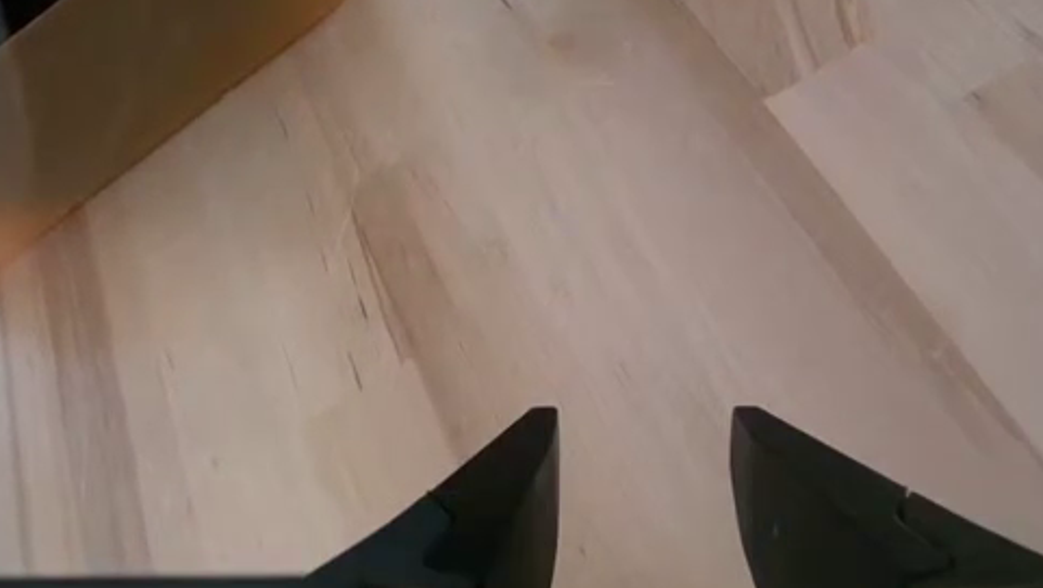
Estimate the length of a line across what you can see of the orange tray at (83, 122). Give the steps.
Real span ≈ 6.8 cm
Edge pixels: (35, 17), (144, 158)
Apparent span = √((144 − 35)² + (158 − 17)²) = 178 px
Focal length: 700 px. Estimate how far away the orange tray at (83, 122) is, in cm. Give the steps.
Depth = focal length × real span ÷ apparent span = 700 × 6.8 ÷ 178 = 26.7 cm
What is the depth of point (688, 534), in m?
0.188
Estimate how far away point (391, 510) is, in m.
0.215
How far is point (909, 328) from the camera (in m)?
0.188
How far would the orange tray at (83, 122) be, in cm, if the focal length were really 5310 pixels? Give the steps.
Depth = focal length × real span ÷ apparent span = 5310 × 6.8 ÷ 178 = 202.9 cm
